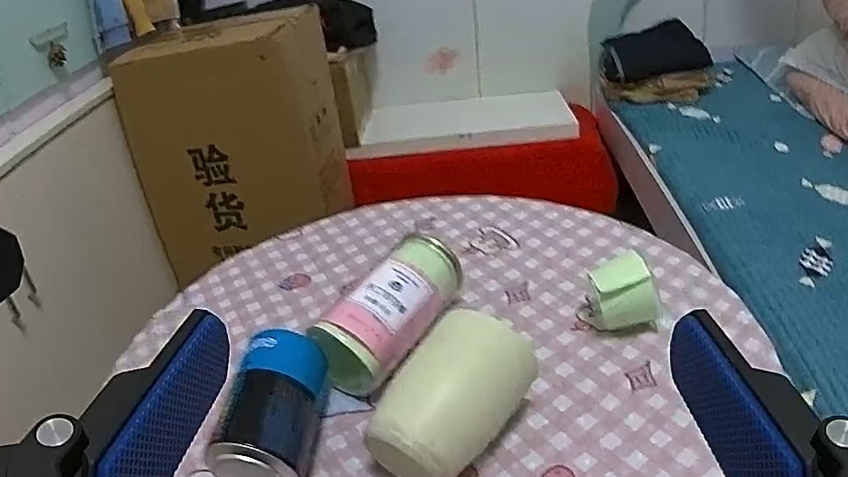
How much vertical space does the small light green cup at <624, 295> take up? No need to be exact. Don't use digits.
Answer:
six centimetres
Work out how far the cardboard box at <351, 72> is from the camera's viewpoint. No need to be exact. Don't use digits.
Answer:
one hundred fifty-seven centimetres
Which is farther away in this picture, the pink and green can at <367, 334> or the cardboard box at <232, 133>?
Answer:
the cardboard box
